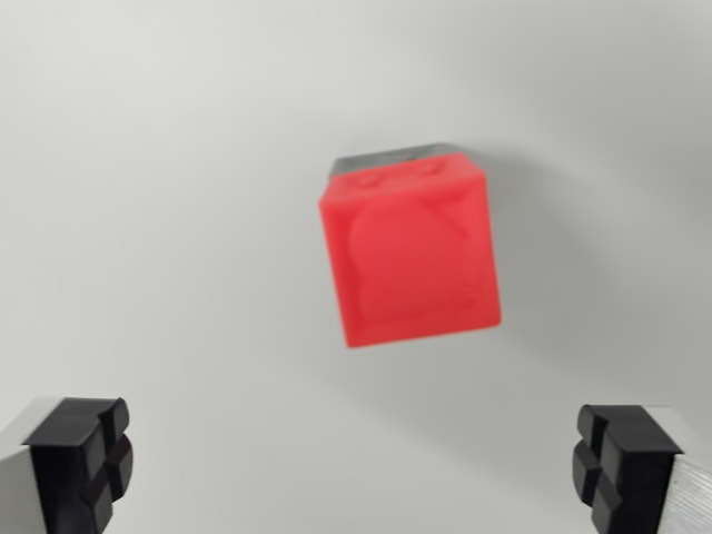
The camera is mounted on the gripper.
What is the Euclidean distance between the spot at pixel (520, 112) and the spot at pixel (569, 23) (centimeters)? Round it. 4 cm
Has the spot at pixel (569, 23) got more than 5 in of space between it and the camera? yes
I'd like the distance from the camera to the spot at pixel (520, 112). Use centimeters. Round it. 27 cm
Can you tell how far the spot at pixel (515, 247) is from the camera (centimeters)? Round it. 29 cm
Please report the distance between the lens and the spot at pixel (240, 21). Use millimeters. 264 mm
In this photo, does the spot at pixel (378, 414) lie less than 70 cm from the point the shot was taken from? yes
